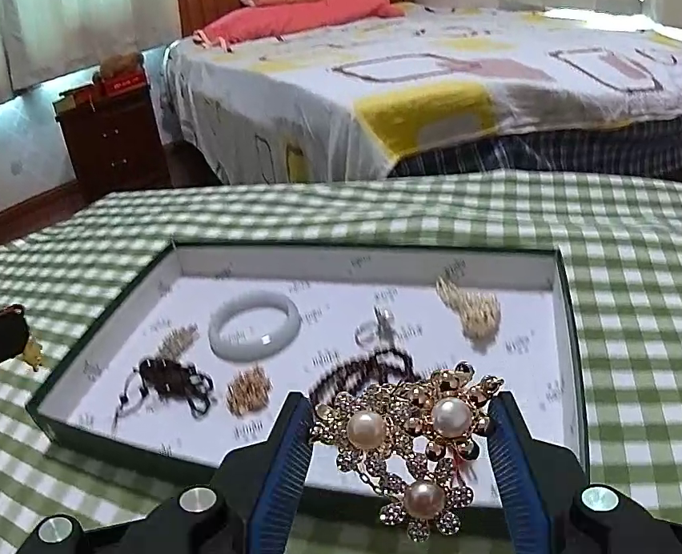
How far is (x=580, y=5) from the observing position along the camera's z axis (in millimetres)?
1530

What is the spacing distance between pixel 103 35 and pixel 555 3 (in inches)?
81.91

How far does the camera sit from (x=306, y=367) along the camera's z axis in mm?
320

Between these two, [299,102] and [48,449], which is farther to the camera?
[299,102]

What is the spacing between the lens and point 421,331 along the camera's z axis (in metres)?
0.333

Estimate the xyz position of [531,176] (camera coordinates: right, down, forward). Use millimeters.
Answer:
(223, -120, 543)

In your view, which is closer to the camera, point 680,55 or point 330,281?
point 330,281

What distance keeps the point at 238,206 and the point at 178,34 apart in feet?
6.780

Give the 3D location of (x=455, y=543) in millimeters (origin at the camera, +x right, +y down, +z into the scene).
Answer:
(50, 125, 203)

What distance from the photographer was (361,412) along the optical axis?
11.4 centimetres

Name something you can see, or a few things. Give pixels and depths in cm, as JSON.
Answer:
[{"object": "gold pearl brooch", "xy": [414, 440], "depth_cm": 11.5}]

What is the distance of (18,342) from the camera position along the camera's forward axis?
0.576 ft

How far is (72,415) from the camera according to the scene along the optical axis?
12.04 inches

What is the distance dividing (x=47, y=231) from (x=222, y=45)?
1531 millimetres

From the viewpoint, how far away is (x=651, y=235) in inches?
14.86

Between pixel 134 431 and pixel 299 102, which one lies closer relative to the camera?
pixel 134 431

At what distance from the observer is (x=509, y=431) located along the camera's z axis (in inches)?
3.91

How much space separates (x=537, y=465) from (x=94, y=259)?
536 mm
